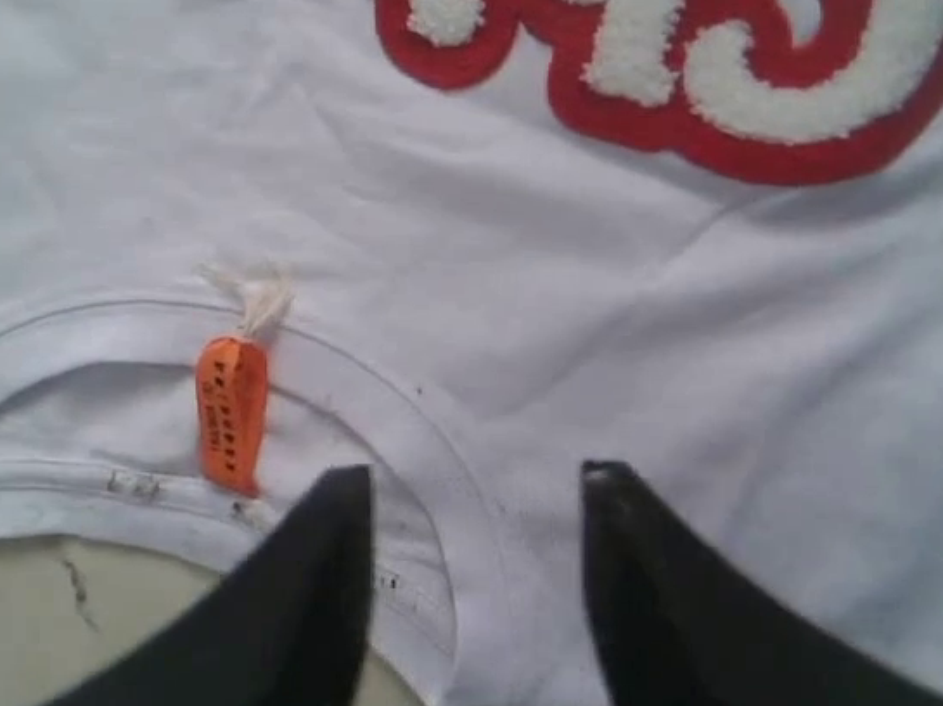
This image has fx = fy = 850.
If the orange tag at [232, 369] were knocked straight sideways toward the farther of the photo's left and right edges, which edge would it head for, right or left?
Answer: Right
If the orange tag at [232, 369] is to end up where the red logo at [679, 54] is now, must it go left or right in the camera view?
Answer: Right
